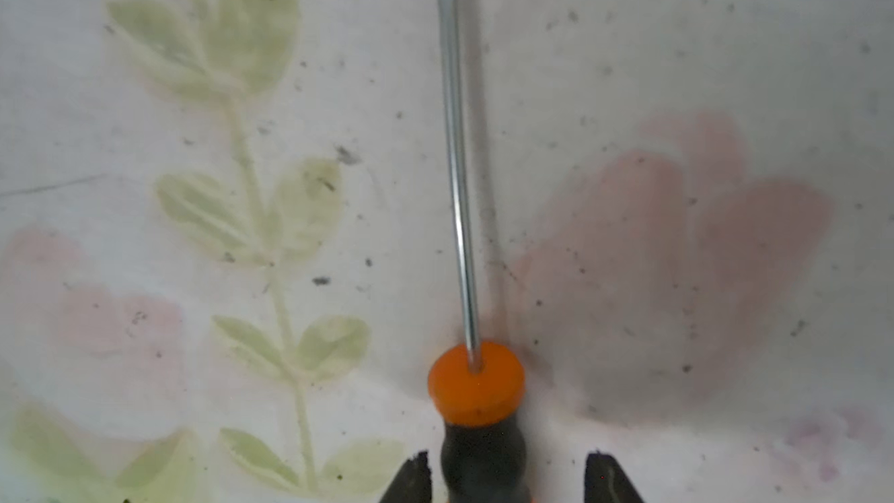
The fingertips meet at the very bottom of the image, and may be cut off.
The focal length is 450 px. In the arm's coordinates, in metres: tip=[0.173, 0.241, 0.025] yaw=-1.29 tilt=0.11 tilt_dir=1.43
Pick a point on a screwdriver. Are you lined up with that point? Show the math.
Screwdriver: at (474, 382)
Spot straight below the gripper: (506, 482)
Offset right in the picture: about -0.007 m
Offset up in the picture: about 0.022 m
Picture right, in the arm's axes = (cos(yaw), sin(yaw)) = (cos(-1.29), sin(-1.29)) = (0.277, -0.961)
Picture up, in the arm's axes = (-sin(yaw), cos(yaw)) = (0.961, 0.277)
Move = offset right * picture right + offset up * picture up = -0.007 * (0.277, -0.961) + 0.022 * (0.961, 0.277) = (0.019, 0.013) m
Goal = tip + move = (0.173, 0.241) + (0.019, 0.013) = (0.192, 0.254) m
Distance to move = sqrt(0.019^2 + 0.013^2) = 0.023 m
Lined up (within 0.02 m)? 0.023 >= 0.02, so no
